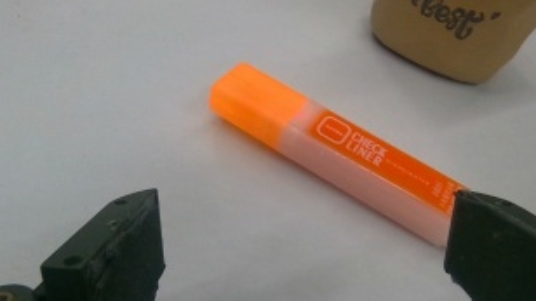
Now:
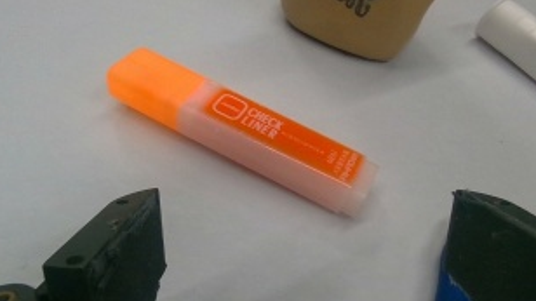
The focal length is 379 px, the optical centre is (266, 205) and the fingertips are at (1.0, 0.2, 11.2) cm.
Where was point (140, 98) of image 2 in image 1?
[241, 114]
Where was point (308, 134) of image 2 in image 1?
[413, 163]
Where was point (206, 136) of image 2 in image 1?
[309, 159]
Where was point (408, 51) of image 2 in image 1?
[499, 74]
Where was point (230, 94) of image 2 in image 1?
[333, 117]
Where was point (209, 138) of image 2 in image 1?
[312, 161]
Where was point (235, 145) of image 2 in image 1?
[340, 170]
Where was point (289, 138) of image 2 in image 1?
[394, 166]
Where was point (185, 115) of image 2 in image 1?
[288, 136]
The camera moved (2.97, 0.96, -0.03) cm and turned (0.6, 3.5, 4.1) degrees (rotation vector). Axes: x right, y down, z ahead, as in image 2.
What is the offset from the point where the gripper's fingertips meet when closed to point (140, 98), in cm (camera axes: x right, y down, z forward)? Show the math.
Same point in image 1: (241, 114)
Lens distortion: small
With the camera's turn undone = (241, 114) rotated by (-0.6, -3.5, -4.1) degrees = (211, 120)
Parallax in x = 211 - 140 = 71 px
Pixels from centre = 211 - 266 = -55 px
Depth = (focal length * move right - pixels from centre * move ahead) / parallax = (379 * 2.97 - (-55) * (-0.03)) / 71 = (1125.63 - 1.65) / 71 = 1123.98 / 71 = 15.8 cm
Right of the camera = (x - centre x) * depth / focal length = (140 - 266) * 15.8 / 379 = -5.3 cm
Down from the camera = (y - centre y) * depth / focal length = (98 - 205) * 15.8 / 379 = -4.5 cm
Offset = (right, down, depth) - fingertips = (-5.3, -4.5, 15.8) - (1.0, 0.2, 11.2) = (-6.3, -4.7, 4.6) cm
Is that point where the fingertips would close? no
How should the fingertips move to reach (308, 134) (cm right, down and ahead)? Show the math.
Same point in image 1: (413, 163)
Lens distortion: small
With the camera's turn undone = (413, 163) rotated by (-0.6, -3.5, -4.1) degrees = (384, 159)
Parallax in x = 384 - 308 = 76 px
Pixels from centre = 384 - 266 = 118 px
Depth = (focal length * move right - pixels from centre * move ahead) / parallax = (379 * 2.97 - 118 * (-0.03)) / 76 = (1125.63 - (-3.54)) / 76 = 1129.17 / 76 = 14.9 cm
Right of the camera = (x - centre x) * depth / focal length = (308 - 266) * 14.9 / 379 = 1.7 cm
Down from the camera = (y - centre y) * depth / focal length = (134 - 205) * 14.9 / 379 = -2.8 cm
Offset = (right, down, depth) - fingertips = (1.7, -2.8, 14.9) - (1.0, 0.2, 11.2) = (0.7, -3.0, 3.7) cm
Is that point where the fingertips would close? no
